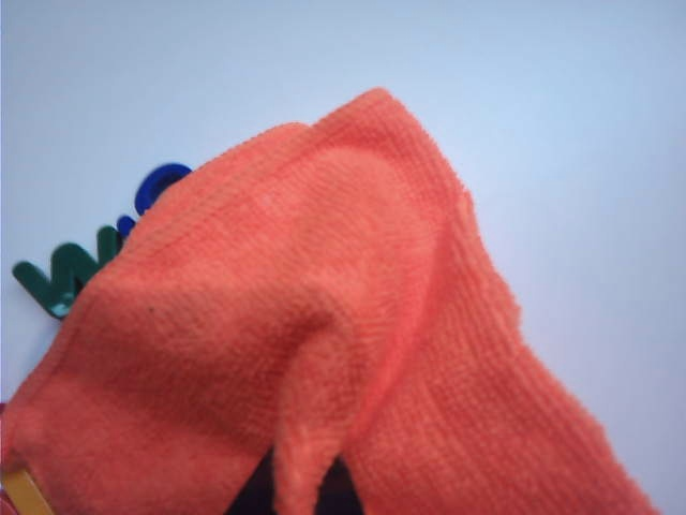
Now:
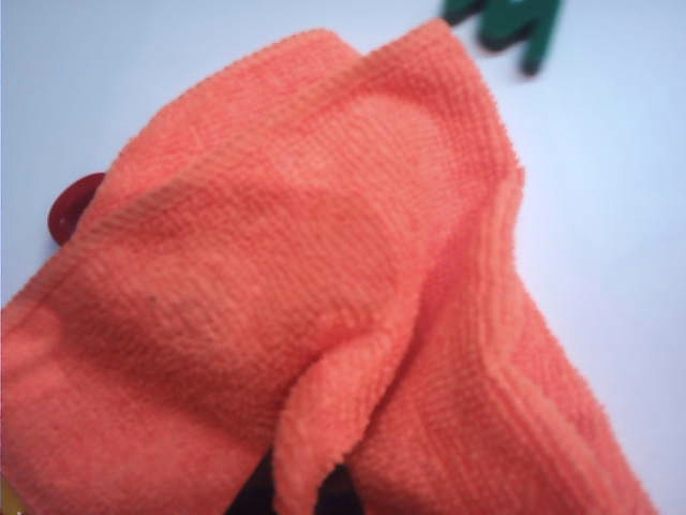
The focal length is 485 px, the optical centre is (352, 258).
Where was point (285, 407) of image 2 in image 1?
moved
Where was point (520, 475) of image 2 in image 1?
moved
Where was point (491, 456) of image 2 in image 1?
moved
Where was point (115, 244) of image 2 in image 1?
moved
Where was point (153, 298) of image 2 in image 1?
moved
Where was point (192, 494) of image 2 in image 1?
moved
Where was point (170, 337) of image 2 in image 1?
moved
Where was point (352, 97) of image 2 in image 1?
moved
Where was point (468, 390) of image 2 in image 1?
moved
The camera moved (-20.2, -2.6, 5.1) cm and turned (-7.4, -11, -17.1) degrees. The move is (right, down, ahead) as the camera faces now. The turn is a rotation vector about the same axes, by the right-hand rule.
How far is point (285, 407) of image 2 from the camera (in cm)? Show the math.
Same point in image 1: it moved, so can't triangulate
Depth ≈ 9.5 cm
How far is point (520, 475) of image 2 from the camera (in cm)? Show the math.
Same point in image 1: it moved, so can't triangulate
Depth ≈ 8.8 cm
